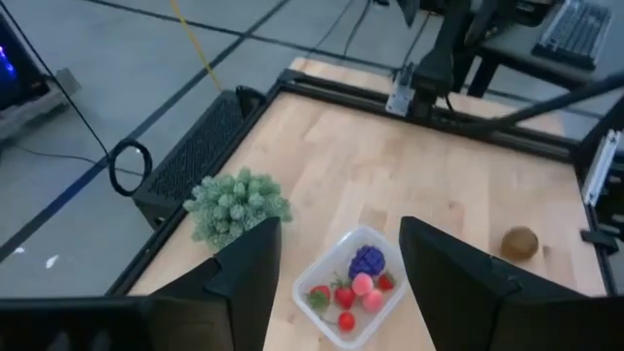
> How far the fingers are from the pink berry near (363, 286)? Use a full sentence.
The gap between the jaw tips and the pink berry near (363, 286) is about 0.399 m.
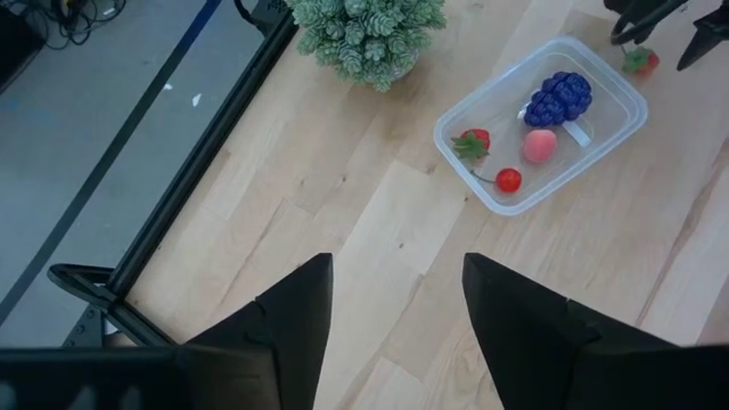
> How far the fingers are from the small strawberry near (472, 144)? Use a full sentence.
The gap between the jaw tips and the small strawberry near (472, 144) is about 0.296 m.
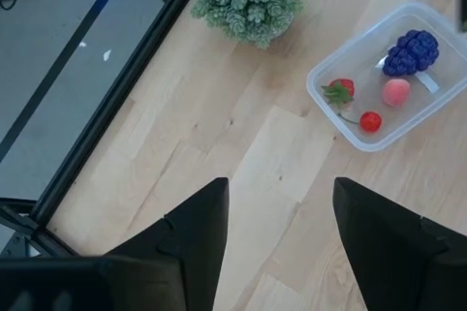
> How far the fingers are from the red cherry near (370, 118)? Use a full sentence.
The gap between the jaw tips and the red cherry near (370, 118) is about 0.294 m.
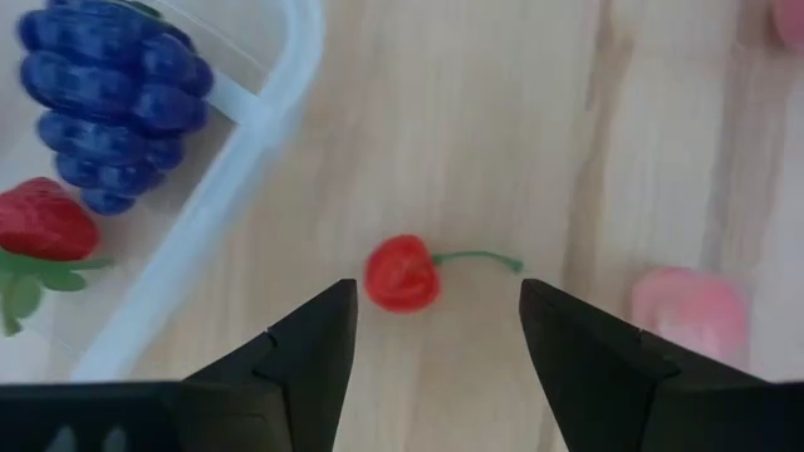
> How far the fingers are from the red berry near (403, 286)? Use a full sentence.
The gap between the jaw tips and the red berry near (403, 286) is about 0.023 m.
